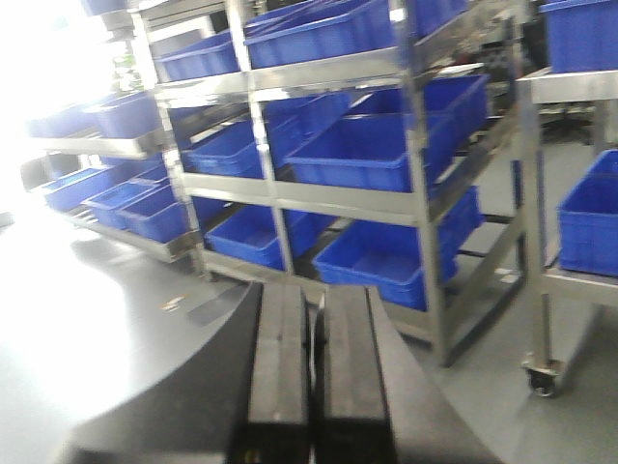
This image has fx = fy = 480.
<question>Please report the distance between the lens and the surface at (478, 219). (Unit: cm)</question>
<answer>187.7 cm</answer>
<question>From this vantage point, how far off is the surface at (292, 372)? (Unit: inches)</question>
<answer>3.2 in</answer>
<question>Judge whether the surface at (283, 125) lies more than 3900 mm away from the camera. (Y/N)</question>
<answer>N</answer>
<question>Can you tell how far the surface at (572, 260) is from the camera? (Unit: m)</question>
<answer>1.249 m</answer>
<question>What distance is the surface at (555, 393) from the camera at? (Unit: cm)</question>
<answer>133.8 cm</answer>
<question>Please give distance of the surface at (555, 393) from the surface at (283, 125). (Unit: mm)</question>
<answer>1368 mm</answer>
